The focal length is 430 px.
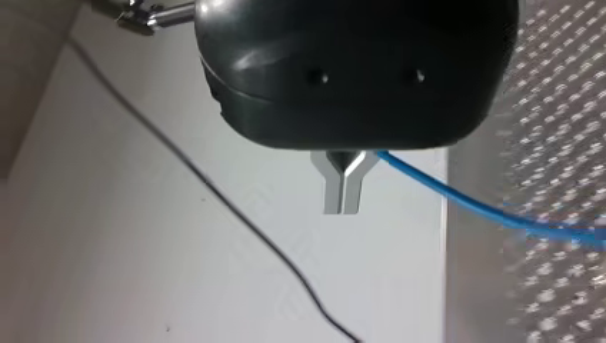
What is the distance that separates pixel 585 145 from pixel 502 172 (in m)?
0.065

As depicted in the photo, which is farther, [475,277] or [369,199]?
[369,199]

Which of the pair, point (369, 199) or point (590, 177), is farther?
point (369, 199)

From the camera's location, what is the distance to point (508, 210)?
0.354 m

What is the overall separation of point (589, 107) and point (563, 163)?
0.055 meters

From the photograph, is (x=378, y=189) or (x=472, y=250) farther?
(x=378, y=189)

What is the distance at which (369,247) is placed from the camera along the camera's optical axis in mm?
398

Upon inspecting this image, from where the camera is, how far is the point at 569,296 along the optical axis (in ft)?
1.018

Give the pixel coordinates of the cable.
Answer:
[458, 200]

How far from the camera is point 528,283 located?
1.065ft

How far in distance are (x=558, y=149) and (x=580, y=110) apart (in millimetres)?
40

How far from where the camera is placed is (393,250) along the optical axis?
38.3cm

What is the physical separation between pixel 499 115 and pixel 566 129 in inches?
2.15

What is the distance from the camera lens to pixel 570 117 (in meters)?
0.362

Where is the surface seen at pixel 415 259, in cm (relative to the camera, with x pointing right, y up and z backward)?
(9.2, -6.4, -37.2)

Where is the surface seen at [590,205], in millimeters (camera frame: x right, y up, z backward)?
(214, -15, -329)

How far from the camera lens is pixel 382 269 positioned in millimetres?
381

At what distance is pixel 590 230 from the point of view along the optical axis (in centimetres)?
32.2
